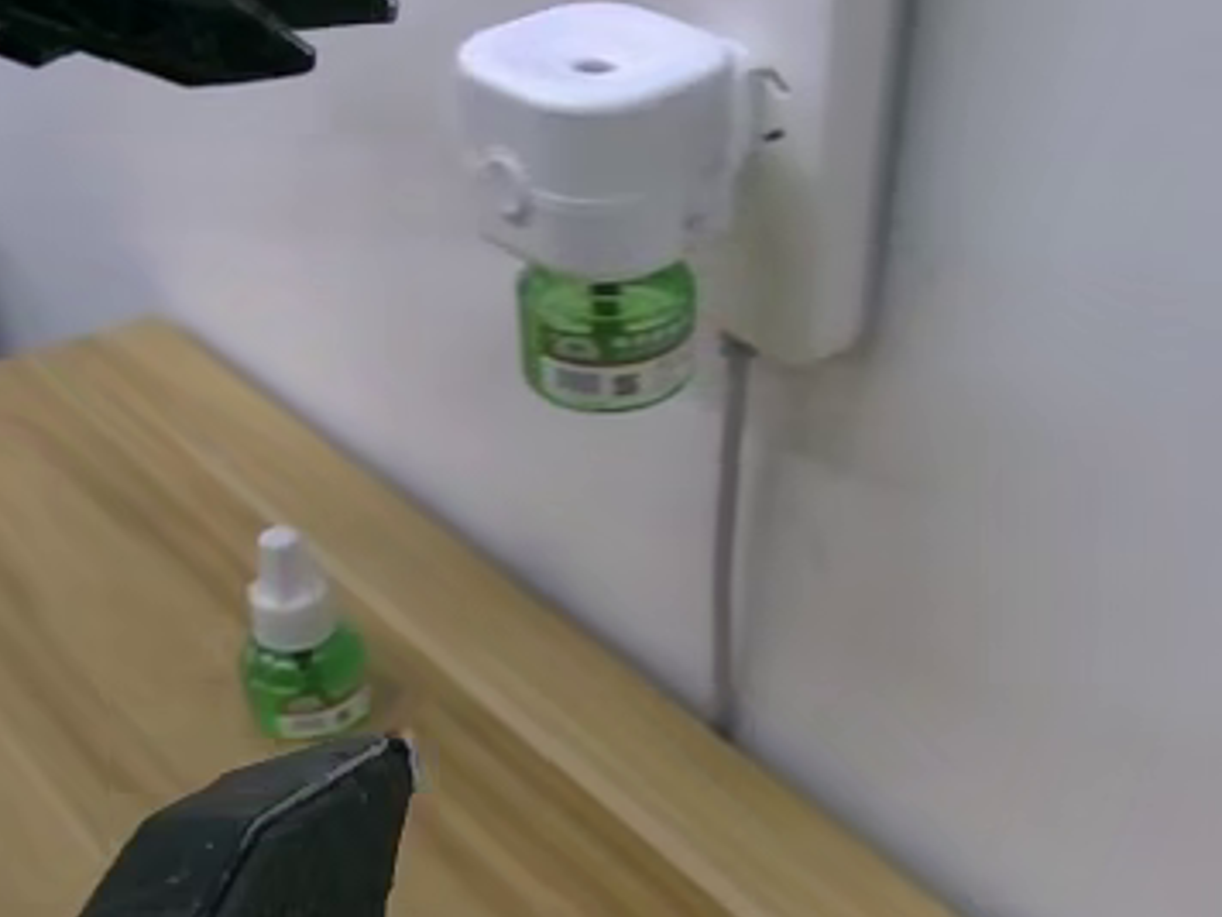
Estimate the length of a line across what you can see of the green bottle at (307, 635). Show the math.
Physical size ≈ 3.7 cm
Endpoints: (252, 635), (358, 635)
Apparent size = 358 − 252 = 106 px
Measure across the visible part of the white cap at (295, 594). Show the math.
Physical size ≈ 4.2 cm
Endpoints: (295, 534), (295, 650)
Apparent size = 650 − 534 = 116 px
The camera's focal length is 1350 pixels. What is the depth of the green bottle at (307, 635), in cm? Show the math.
Depth = focal length × physical size / apparent size = 1350 × 3.7 / 106 = 47.1 cm
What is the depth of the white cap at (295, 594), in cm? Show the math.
Depth = focal length × physical size / apparent size = 1350 × 4.2 / 116 = 48.9 cm
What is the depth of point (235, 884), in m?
0.07
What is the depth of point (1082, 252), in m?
0.33
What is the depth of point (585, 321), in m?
0.32
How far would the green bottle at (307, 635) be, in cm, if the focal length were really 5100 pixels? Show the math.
Depth = focal length × physical size / apparent size = 5100 × 3.7 / 106 = 178.0 cm
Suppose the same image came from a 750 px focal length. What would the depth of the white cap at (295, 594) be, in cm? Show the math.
Depth = focal length × physical size / apparent size = 750 × 4.2 / 116 = 27.2 cm
